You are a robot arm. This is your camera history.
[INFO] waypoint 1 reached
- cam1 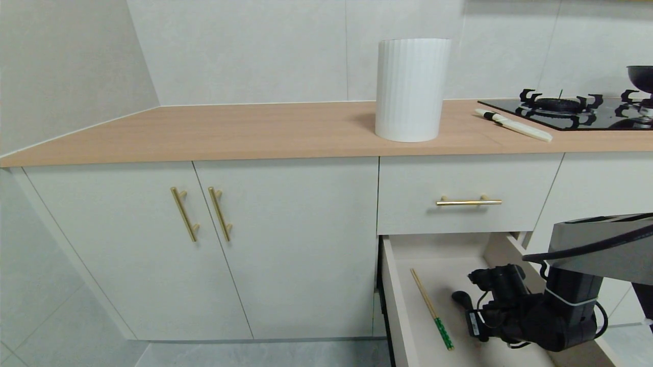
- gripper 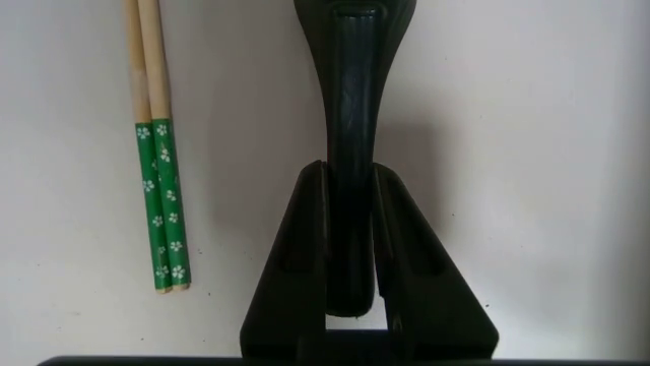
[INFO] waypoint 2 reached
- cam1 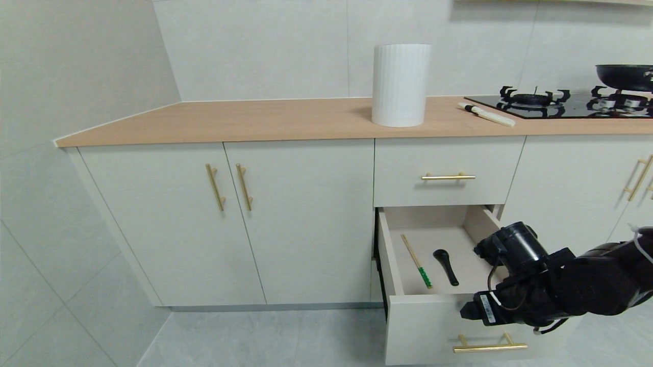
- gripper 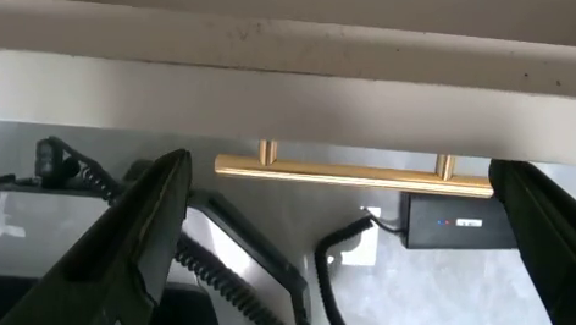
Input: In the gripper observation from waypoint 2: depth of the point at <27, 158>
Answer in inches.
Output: 26.0
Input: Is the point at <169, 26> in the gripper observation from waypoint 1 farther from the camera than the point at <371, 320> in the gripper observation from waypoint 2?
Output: Nope
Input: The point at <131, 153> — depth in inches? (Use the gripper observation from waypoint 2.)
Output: 24.7
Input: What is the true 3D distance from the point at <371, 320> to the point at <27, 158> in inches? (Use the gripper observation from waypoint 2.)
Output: 25.3
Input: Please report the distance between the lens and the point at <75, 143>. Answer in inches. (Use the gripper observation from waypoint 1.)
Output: 6.4
